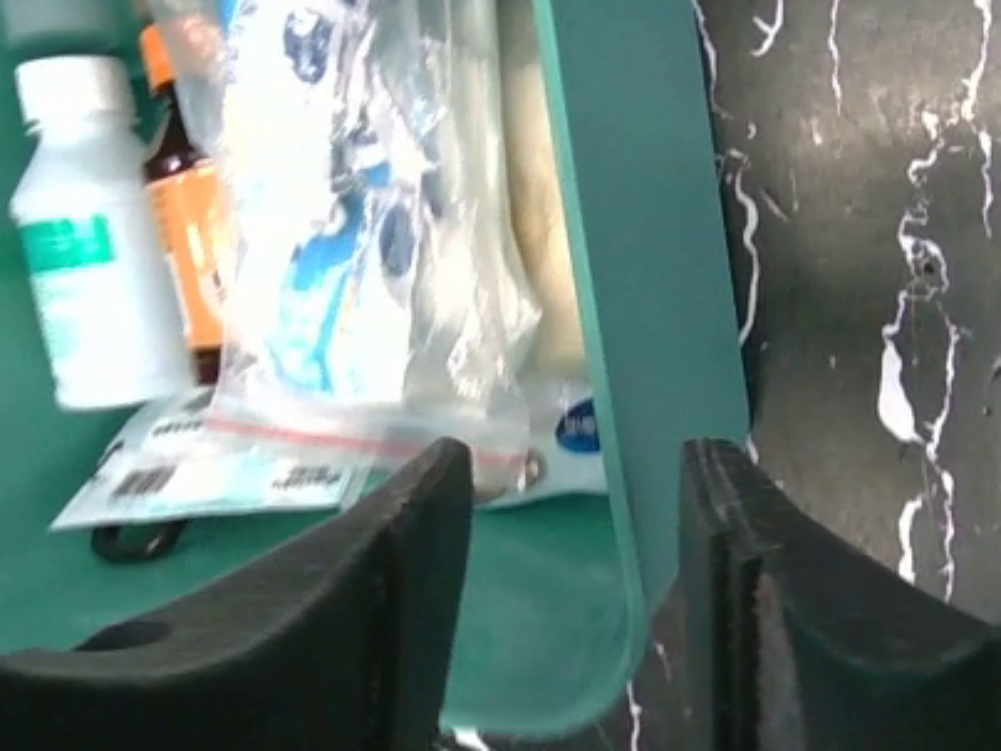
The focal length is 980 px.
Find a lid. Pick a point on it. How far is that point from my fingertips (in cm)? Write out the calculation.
Where the fingertips would meet: at (573, 456), depth: about 14.9 cm
Lid: at (65, 87), depth: about 27.1 cm
Ahead = object depth - fingertip depth = 27.1 - 14.9 = 12.2 cm
Right of the fingertips: about -14.9 cm
Down from the fingertips: about -8.9 cm
Total distance = sqrt(ahead^2 + right^2 + down^2) = sqrt(12.2^2 + (-14.9)^2 + (-8.9)^2) = 21.2 cm
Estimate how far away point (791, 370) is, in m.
0.263
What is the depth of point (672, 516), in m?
0.173
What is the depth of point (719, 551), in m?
0.100
